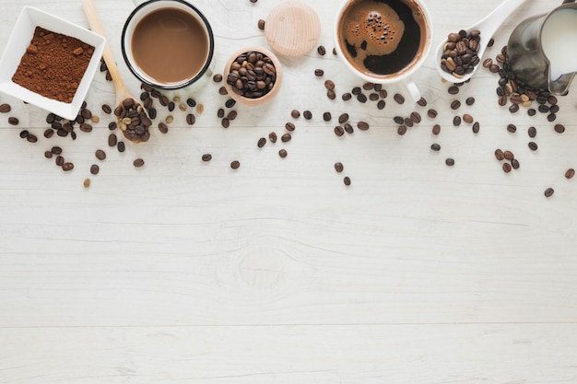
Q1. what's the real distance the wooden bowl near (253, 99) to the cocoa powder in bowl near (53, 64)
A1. 0.181 m

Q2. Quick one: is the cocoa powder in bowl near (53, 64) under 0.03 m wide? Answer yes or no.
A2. No

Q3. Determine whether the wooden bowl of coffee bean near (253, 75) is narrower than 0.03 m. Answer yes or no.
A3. No

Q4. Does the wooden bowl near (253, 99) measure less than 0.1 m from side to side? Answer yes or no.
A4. Yes

